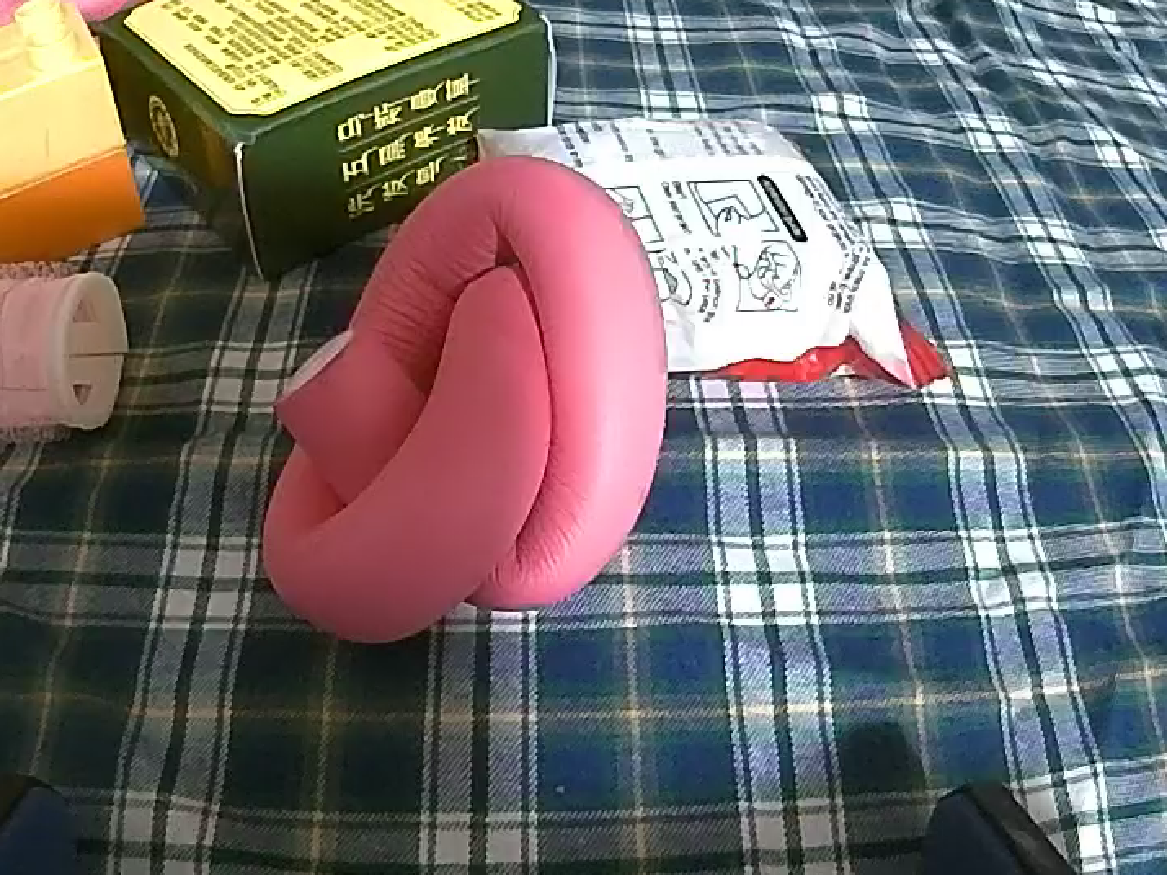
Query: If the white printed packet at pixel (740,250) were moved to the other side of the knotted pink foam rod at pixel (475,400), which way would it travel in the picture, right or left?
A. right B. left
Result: B
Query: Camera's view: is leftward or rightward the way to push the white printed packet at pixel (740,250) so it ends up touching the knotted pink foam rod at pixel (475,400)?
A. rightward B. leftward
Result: B
